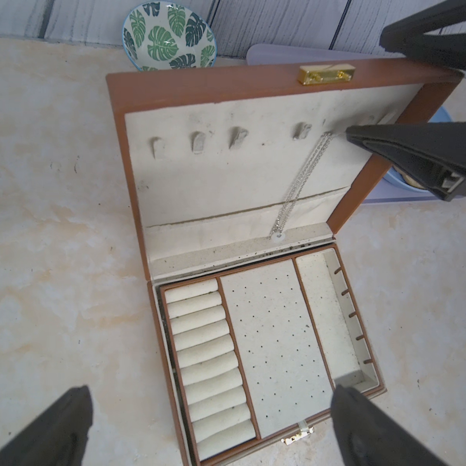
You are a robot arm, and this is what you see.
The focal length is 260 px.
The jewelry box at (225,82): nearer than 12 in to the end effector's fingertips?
yes
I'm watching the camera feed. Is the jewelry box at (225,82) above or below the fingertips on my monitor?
above
